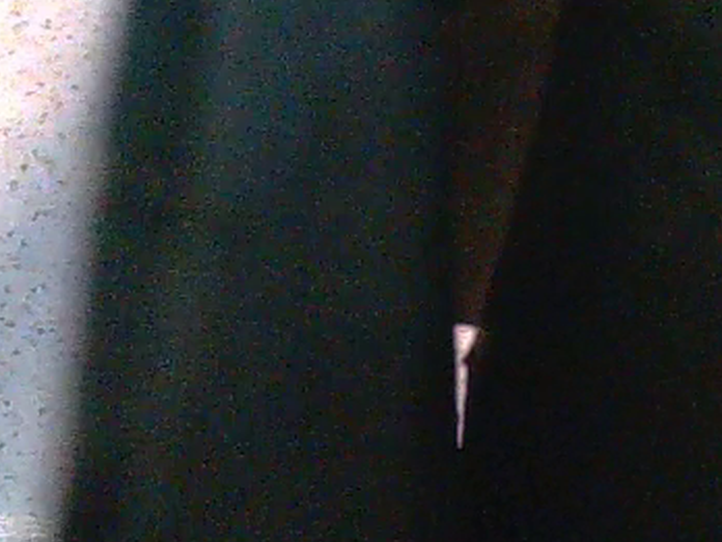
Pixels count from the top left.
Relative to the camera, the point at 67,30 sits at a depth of 12 inches.
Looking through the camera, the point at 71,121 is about 12 inches away.
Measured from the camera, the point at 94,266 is 13 inches away.
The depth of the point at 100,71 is 12 inches.
